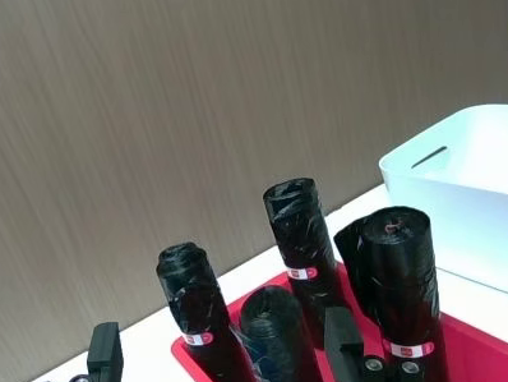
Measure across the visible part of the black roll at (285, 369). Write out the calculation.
True span ≈ 3.6 cm
Edges: (256, 378), (314, 361)
Span in the image = √((314 − 256)² + (378 − 361)²) = 60 px
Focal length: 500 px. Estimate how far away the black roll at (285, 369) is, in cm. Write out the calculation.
Distance = focal length × true span ÷ span in the image = 500 × 3.6 ÷ 60 = 30.0 cm
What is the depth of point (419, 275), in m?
0.33
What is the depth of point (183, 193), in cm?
61.3
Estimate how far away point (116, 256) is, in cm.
58.9
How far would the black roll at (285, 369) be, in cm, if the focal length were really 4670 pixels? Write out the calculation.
Distance = focal length × true span ÷ span in the image = 4670 × 3.6 ÷ 60 = 280.2 cm
